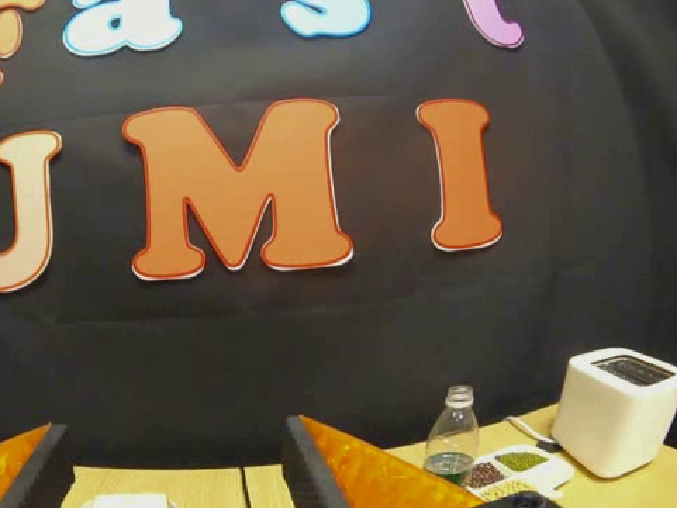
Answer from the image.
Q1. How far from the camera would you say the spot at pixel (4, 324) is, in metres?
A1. About 0.576m

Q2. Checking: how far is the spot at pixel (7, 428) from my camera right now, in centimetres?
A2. About 58.4cm

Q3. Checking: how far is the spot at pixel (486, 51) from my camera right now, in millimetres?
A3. About 769mm

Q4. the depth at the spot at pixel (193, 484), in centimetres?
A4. About 57.1cm

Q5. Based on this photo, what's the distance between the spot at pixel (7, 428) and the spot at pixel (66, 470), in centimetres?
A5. About 73.6cm

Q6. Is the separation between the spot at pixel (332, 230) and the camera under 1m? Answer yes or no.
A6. Yes

